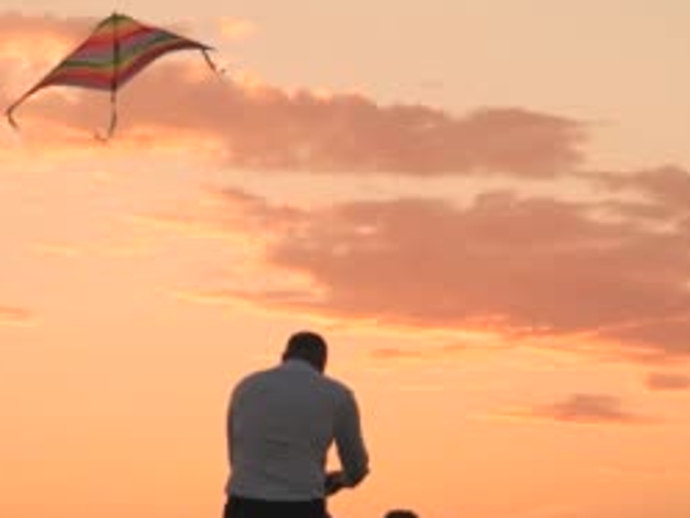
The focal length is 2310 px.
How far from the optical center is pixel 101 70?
16450 millimetres

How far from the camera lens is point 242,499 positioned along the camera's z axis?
13208 millimetres

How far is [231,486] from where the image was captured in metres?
13.3

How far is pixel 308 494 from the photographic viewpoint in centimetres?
1324

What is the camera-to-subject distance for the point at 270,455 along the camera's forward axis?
13182 millimetres

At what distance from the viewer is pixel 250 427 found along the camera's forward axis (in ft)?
43.3

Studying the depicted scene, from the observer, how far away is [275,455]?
1318 cm

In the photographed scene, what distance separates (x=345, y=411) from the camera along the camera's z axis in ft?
43.8

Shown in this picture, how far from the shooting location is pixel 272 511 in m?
13.2
